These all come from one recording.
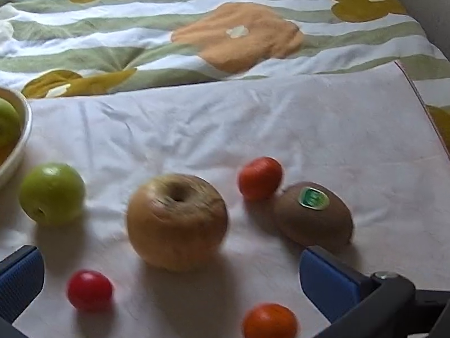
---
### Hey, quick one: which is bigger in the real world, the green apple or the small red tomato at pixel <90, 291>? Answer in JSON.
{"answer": "green apple"}

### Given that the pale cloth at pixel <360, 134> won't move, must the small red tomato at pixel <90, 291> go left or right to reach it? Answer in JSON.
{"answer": "right"}

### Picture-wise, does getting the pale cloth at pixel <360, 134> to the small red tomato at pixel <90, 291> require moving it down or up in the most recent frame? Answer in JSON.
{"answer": "down"}

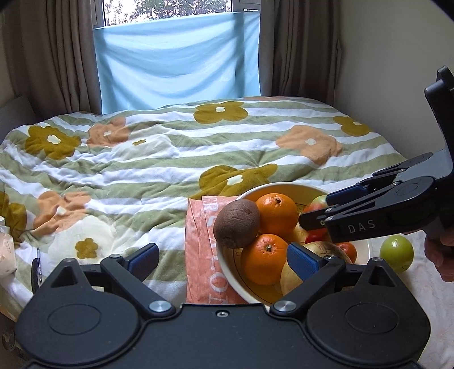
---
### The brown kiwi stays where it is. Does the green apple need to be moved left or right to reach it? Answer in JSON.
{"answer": "left"}

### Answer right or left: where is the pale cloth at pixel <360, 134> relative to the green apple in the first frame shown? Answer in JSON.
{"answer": "right"}

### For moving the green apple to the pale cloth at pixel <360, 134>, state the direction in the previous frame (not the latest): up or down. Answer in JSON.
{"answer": "up"}

